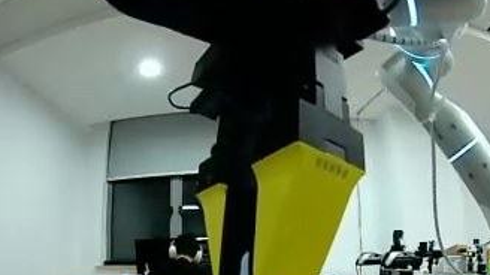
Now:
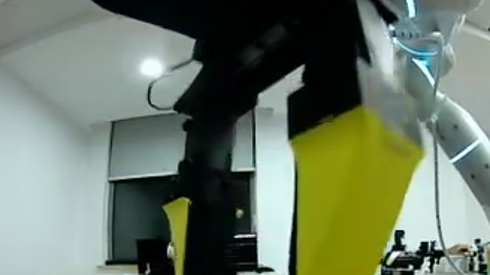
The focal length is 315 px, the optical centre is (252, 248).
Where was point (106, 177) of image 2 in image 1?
[105, 177]
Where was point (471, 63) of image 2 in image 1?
[469, 63]
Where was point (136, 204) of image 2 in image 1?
[135, 204]
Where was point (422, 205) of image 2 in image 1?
[419, 205]
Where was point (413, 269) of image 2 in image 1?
[411, 270]
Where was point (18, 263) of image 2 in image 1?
[17, 264]
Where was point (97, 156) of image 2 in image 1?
[96, 156]
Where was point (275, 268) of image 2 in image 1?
hidden
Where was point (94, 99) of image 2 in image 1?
[93, 99]
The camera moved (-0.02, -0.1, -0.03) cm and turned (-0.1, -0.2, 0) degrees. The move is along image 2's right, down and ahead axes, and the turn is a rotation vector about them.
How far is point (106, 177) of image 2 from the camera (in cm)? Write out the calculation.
Same point in image 1: (105, 177)
Lens distortion: too large to triangulate
Depth ~ 311.4 cm
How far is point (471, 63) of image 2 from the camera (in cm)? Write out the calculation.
Same point in image 1: (469, 63)
Lens distortion: too large to triangulate
Depth ~ 176.1 cm
